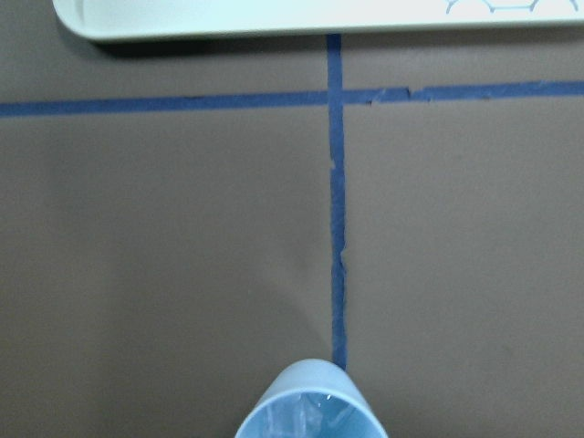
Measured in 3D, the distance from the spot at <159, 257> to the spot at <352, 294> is 13.0cm.
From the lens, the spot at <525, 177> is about 27.2cm away.
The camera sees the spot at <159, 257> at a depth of 28.2cm.
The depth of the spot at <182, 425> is 27.7cm.
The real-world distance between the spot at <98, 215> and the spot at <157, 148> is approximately 6.1cm.
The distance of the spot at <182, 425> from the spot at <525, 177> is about 27.6cm.
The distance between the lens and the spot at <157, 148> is 28.4cm.
